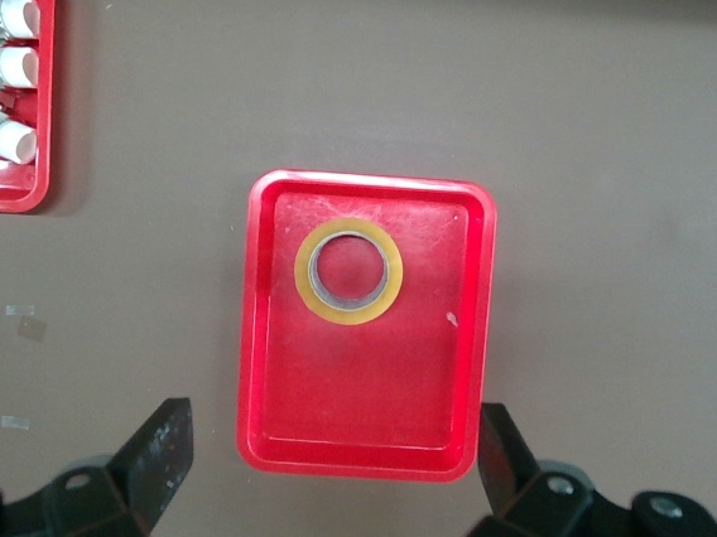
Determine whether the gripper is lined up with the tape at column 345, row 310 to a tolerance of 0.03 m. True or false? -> False
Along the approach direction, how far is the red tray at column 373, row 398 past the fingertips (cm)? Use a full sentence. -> Counting only the direction the gripper points, the red tray at column 373, row 398 is ahead of the jaw tips by 37.8 cm.
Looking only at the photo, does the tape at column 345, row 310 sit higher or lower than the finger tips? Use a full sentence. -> In the photo, the tape at column 345, row 310 appears higher than the finger tips.
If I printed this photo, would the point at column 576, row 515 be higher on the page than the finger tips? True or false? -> False.
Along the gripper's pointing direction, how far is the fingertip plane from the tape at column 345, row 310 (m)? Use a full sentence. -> Projected onto the approach axis, the distance from the fingertips to the tape at column 345, row 310 comes to 0.336 m.
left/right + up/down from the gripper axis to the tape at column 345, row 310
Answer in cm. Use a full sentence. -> The alignment correction needed for the tape at column 345, row 310 in the end effector's frame is 1.3 cm to the left and 5.6 cm down.
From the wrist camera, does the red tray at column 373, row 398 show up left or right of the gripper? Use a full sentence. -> Relative to my fingers, the red tray at column 373, row 398 is on my right.
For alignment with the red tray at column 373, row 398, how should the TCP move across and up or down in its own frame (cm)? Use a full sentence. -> In the gripper's frame, pointing the fingers straight at the red tray at column 373, row 398 calls for a shift of 1.6 cm to the right and 17.2 cm down.
